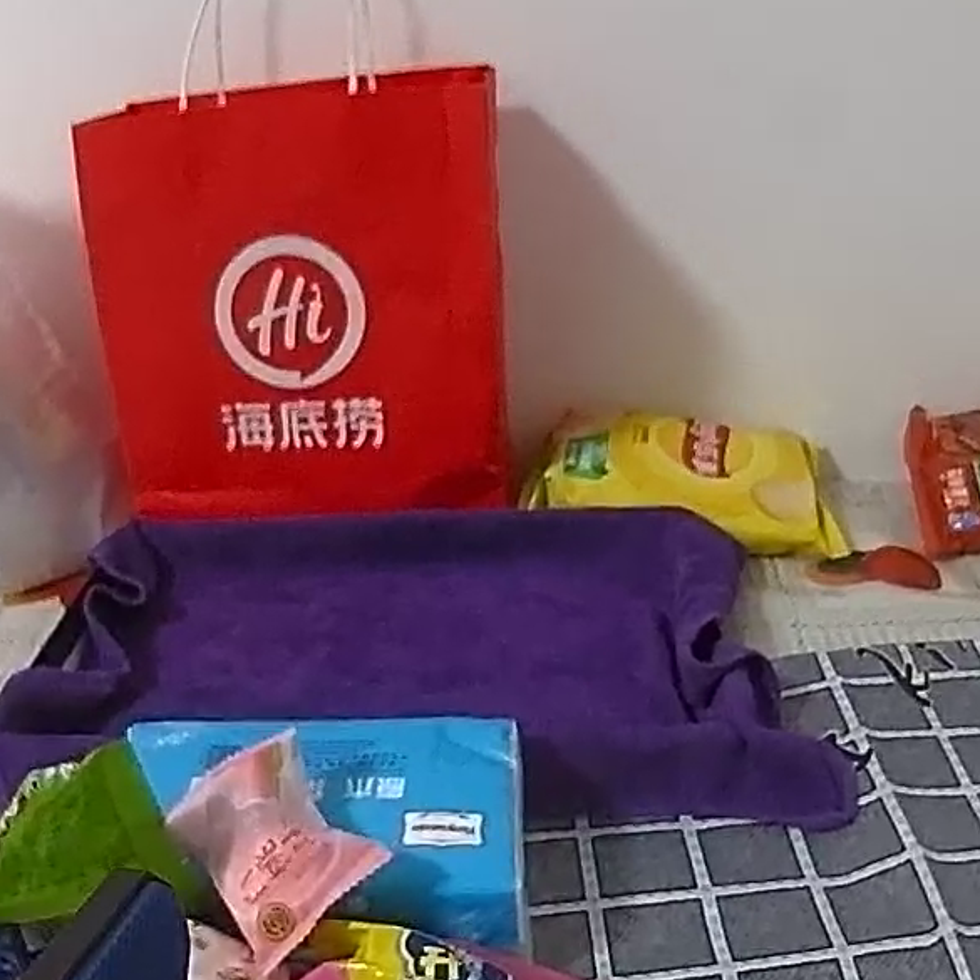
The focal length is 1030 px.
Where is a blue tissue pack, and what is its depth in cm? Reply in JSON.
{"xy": [434, 788], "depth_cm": 34.5}
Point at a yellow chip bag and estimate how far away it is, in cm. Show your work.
Location: (751, 484)
Endpoints: (546, 463), (825, 499)
Span in the image = √((825 − 546)² + (499 − 463)²) = 281 px
Real span ≈ 16.8 cm
Depth = focal length × real span ÷ span in the image = 1030 × 16.8 ÷ 281 = 61.6 cm
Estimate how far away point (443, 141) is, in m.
0.468
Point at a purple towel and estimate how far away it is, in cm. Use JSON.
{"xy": [583, 629], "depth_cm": 52.9}
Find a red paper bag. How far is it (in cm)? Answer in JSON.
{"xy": [294, 258], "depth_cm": 49.9}
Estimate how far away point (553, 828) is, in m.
0.412
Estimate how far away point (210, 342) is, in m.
0.520
